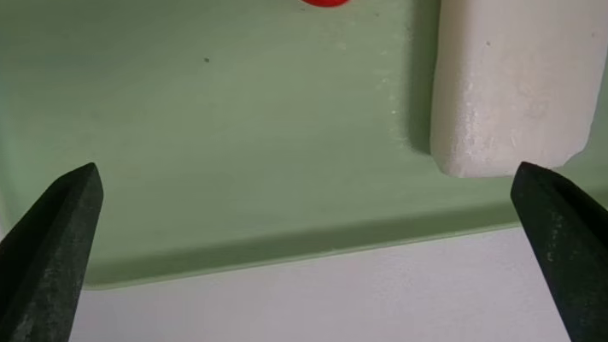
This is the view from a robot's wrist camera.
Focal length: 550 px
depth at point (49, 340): 87 millimeters
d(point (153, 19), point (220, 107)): 42 millimeters
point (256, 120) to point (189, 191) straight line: 41 millimeters
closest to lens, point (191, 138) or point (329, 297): point (191, 138)
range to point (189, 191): 229 millimeters
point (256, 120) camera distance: 225 millimeters
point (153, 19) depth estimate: 203 millimeters
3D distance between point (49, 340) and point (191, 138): 141 millimeters
